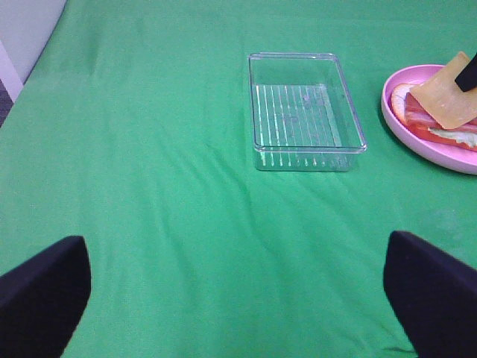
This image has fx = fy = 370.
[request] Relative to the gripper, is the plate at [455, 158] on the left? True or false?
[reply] false
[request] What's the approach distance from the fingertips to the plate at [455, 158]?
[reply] about 32.3 centimetres
